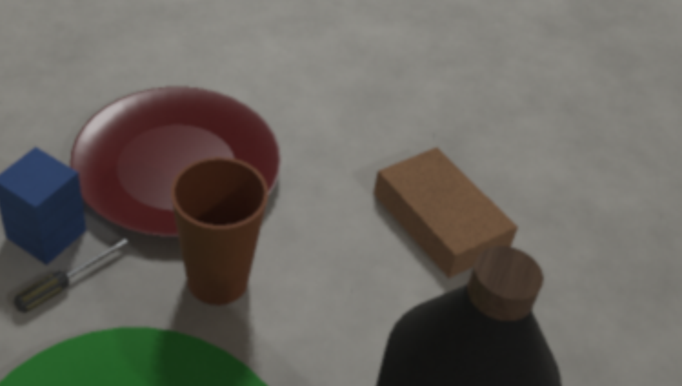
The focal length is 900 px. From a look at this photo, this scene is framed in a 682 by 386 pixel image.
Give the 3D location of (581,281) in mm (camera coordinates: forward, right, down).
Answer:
(829, 206, 75)

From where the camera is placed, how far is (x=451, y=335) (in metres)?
0.437

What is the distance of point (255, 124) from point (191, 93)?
0.079 m

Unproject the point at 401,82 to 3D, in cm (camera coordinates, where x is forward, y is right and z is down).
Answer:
(98.9, 6.4, -12.0)

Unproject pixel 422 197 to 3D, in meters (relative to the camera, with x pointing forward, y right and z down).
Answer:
(0.831, 0.072, 0.003)

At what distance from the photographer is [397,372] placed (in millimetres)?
461

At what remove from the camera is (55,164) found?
747 mm

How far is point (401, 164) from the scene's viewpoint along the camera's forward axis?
2.809 ft

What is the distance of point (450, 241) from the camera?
31.46 inches

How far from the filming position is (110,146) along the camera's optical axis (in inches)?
33.99

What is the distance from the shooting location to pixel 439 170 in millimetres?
857

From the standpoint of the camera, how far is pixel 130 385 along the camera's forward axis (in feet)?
2.281

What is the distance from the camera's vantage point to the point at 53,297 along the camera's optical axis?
74.7cm
